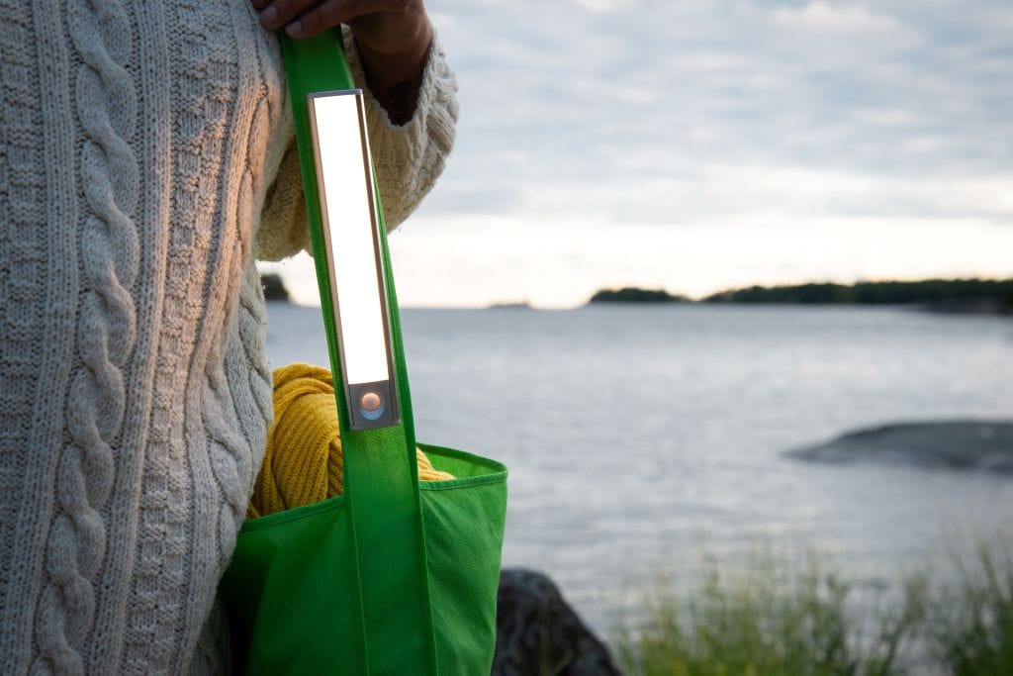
Can the hand, opened 1 centimetre, get around the light's metal housing at pixel (354, 256)? True or false?
Answer: False.
Determine the length of the light's metal housing at pixel (354, 256).
Answer: 21 centimetres.
Would the yellow knit fabric in bag at pixel (307, 445) go between two walls 7.4 centimetres apart? True or false?
Answer: False.
